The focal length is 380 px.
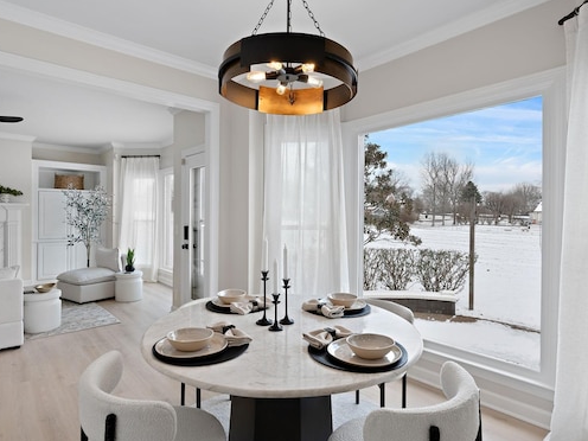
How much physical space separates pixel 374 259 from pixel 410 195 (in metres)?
0.68

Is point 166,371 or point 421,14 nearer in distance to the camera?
point 166,371

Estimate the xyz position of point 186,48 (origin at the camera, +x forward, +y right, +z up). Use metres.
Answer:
(3.15, -0.90, 1.44)

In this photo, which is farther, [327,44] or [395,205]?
[395,205]

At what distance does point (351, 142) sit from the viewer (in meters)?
3.46

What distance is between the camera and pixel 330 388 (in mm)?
1163

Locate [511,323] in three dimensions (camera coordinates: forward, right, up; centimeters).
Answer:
(265, 152, -72)

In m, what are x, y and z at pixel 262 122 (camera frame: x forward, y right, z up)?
(3.63, -0.30, 0.94)

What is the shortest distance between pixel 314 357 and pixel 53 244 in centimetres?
717

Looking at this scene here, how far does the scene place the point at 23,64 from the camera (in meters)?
2.58

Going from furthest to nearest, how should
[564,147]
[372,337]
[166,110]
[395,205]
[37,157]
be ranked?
[37,157]
[166,110]
[395,205]
[564,147]
[372,337]

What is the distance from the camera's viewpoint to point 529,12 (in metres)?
2.36

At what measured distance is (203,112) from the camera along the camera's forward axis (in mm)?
3732

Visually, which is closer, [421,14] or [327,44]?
[327,44]

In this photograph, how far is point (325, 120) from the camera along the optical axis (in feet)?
11.2

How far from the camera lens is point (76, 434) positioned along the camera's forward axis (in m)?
2.14

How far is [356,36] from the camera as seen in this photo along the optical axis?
115 inches

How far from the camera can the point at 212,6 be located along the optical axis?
2520 mm

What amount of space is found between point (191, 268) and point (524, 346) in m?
3.43

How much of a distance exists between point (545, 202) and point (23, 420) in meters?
3.50

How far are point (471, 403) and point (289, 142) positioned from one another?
275 cm

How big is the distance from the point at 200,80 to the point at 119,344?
2713mm

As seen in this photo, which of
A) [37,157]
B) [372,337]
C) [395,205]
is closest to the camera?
[372,337]
